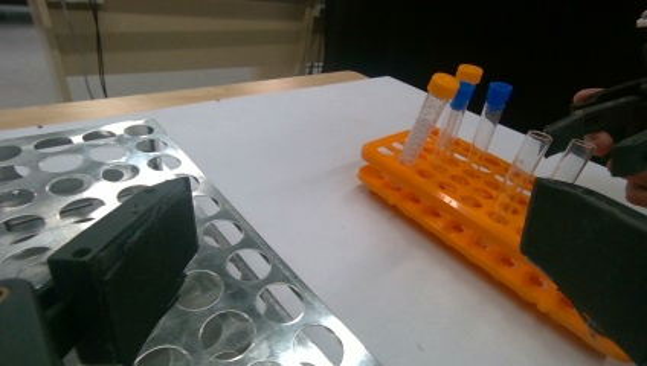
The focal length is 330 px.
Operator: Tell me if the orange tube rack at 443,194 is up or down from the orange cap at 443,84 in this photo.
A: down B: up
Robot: A
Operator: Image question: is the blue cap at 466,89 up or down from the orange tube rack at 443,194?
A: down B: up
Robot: B
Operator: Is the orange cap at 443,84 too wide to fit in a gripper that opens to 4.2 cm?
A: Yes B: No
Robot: B
